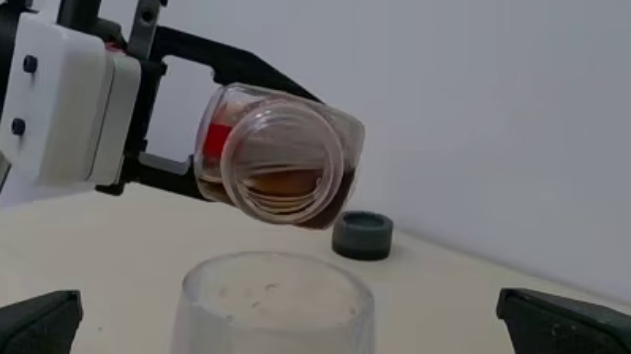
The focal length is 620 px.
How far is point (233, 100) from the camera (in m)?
0.216
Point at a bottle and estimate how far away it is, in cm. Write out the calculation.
Position in the image: (275, 155)
Edges: (199, 135), (354, 179)
Apparent size = sqrt((354 - 199)^2 + (179 - 135)^2) = 161 px
True size ≈ 5.7 cm
Distance = focal length * true size / apparent size = 620 * 5.7 / 161 = 22.0 cm
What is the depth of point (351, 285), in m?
0.193
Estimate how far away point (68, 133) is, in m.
0.193
